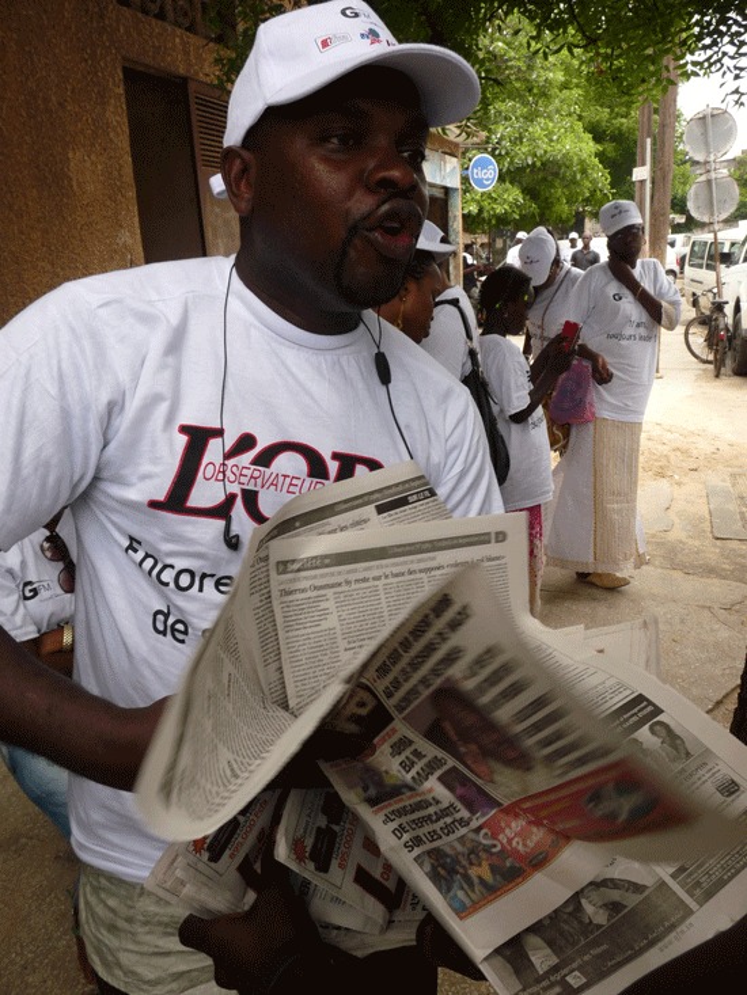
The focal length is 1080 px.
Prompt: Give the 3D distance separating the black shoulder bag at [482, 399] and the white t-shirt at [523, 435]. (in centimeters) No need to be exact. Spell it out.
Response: Thirty-six centimetres.

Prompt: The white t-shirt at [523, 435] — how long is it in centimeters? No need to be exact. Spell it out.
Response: Sixty-five centimetres.

